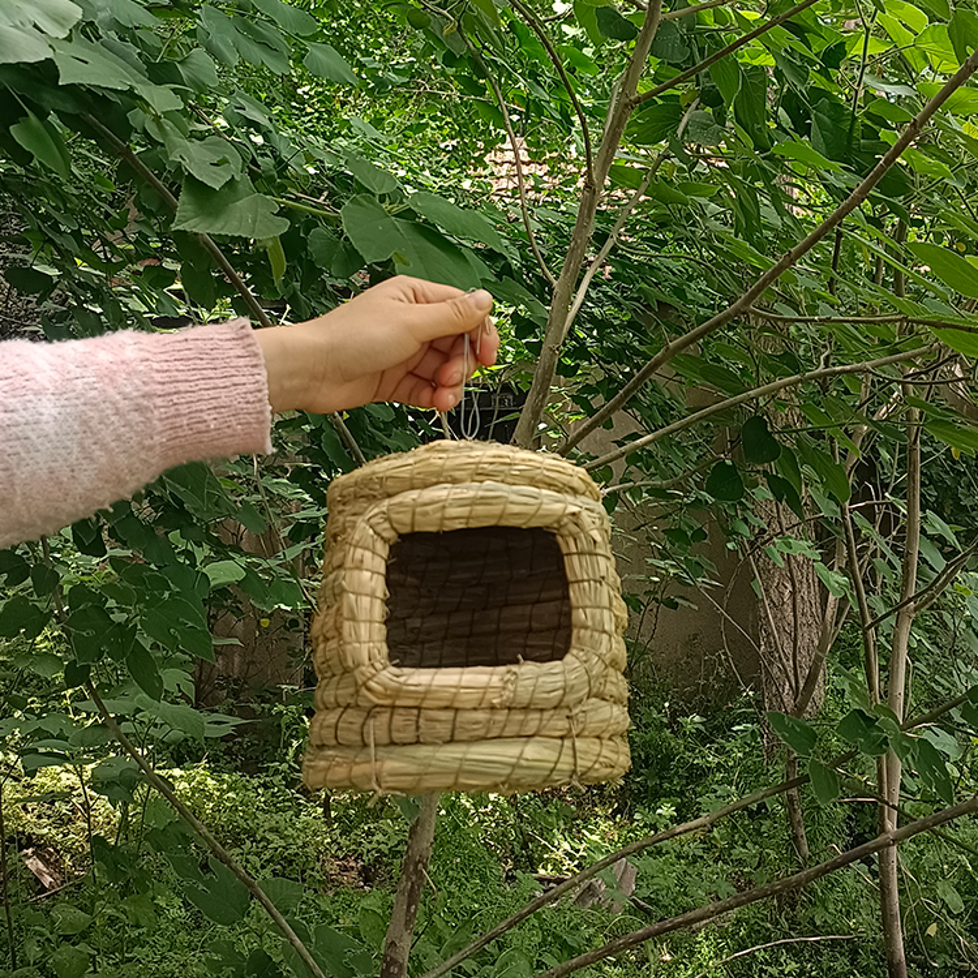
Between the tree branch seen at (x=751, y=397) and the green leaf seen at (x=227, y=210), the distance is 51.3 centimetres.
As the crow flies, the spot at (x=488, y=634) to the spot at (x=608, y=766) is 26.2 centimetres.
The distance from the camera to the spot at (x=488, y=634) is 139.1 centimetres.
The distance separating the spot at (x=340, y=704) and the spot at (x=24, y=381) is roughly 31.7 centimetres.
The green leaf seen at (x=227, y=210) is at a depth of 112.5 centimetres.
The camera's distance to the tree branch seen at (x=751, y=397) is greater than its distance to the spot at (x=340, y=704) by 27.0 centimetres.
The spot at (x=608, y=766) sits 115.4 centimetres from the camera.
